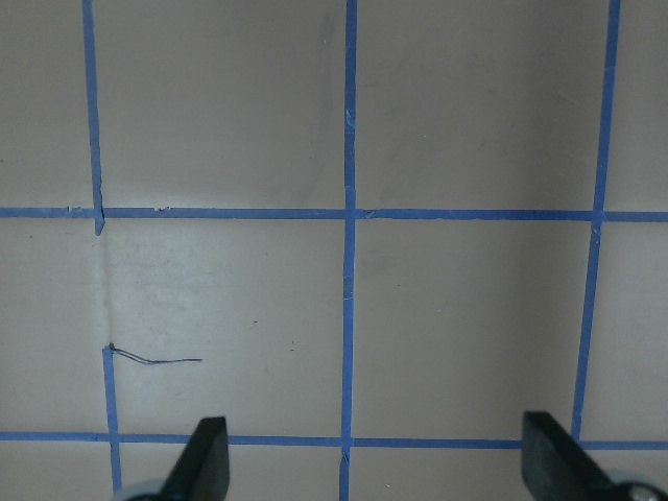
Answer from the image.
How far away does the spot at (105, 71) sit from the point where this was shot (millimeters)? 455 mm.
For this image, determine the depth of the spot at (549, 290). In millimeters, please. 481 mm.
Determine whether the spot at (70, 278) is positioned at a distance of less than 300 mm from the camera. No.
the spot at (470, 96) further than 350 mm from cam Yes.
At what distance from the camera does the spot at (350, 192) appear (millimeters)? 469 mm.
